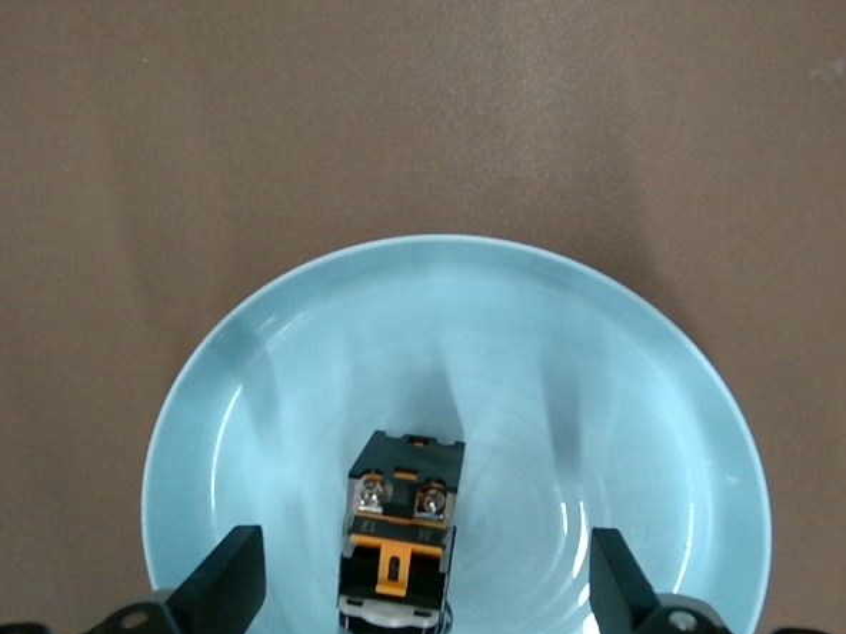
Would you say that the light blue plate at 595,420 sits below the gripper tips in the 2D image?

No

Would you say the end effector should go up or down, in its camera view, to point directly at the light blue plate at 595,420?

Up

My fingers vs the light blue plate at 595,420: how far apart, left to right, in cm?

Right: 5.1 cm

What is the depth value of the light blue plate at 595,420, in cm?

17.0 cm

